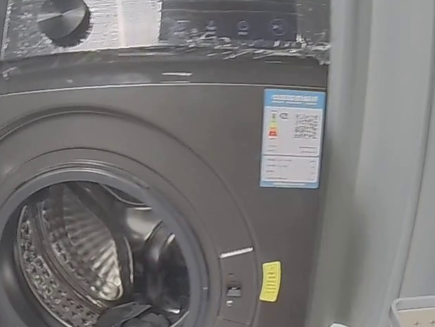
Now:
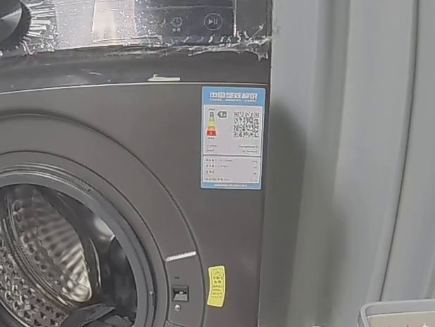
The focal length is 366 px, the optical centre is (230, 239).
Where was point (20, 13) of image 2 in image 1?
[83, 9]
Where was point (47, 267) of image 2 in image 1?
[75, 266]
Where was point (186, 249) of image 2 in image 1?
[242, 246]
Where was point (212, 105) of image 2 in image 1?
[274, 106]
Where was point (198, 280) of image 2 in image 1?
[253, 276]
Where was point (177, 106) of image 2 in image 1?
[239, 107]
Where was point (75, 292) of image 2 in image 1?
[104, 290]
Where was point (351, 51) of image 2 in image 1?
[373, 54]
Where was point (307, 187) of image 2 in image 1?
[332, 187]
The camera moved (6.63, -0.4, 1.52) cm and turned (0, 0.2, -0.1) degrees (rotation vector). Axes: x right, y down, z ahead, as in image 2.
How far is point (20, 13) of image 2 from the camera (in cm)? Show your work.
In image 1: (83, 9)
Lens distortion: too large to triangulate
Estimated depth ≈ 32.6 cm
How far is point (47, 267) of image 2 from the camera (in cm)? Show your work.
In image 1: (75, 266)
Lens distortion: too large to triangulate
Estimated depth ≈ 71.5 cm
